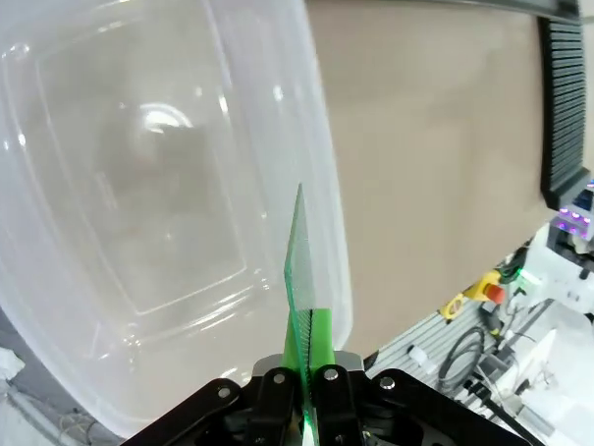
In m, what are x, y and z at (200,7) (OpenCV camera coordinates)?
(-0.073, -0.165, 0.231)

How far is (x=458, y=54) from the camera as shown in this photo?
0.358m

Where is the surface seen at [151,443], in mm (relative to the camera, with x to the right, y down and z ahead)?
(-40, 60, 78)

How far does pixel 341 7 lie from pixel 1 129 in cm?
30.0

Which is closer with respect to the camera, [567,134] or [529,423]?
[567,134]

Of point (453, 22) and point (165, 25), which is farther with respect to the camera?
point (453, 22)

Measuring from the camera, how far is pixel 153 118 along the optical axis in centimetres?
24.7

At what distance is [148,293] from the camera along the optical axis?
29.3 centimetres

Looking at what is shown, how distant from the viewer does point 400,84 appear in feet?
1.108

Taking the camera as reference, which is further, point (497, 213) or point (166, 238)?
point (497, 213)

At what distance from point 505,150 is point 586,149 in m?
0.393

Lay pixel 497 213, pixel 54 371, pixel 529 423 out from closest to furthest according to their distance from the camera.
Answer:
pixel 54 371 < pixel 497 213 < pixel 529 423

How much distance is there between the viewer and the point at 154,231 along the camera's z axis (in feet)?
0.910

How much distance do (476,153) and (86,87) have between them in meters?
0.445

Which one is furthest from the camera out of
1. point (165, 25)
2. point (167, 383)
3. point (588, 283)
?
point (588, 283)

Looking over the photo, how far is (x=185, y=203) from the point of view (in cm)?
28.2

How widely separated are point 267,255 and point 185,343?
0.121 metres

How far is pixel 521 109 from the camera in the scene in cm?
44.7

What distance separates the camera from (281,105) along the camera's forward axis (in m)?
0.224

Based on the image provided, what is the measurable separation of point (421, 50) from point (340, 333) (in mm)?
296

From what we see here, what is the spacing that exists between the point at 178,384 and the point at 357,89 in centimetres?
35.4

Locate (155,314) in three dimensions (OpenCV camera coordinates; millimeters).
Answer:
(-130, 84, 302)

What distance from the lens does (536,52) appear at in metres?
0.425
